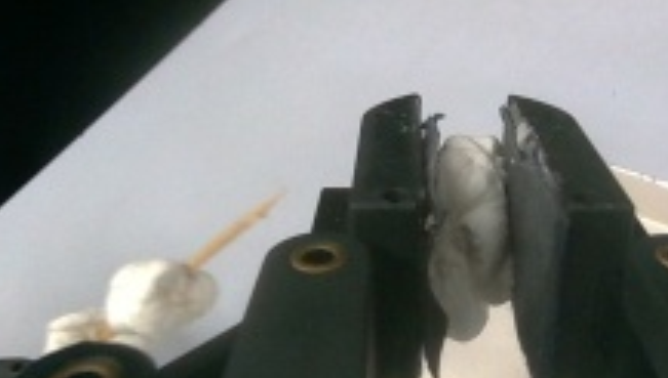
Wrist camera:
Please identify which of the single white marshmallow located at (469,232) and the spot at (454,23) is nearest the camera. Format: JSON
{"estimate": "single white marshmallow located at (469,232)"}

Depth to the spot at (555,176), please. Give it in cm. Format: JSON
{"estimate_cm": 8}

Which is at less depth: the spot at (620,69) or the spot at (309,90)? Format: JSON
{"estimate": "spot at (620,69)"}

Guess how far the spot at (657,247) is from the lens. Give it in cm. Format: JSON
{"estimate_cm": 7}

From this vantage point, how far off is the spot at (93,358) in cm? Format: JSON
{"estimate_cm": 6}

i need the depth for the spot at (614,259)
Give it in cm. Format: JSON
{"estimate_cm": 7}

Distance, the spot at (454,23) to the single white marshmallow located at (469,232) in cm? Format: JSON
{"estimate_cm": 32}

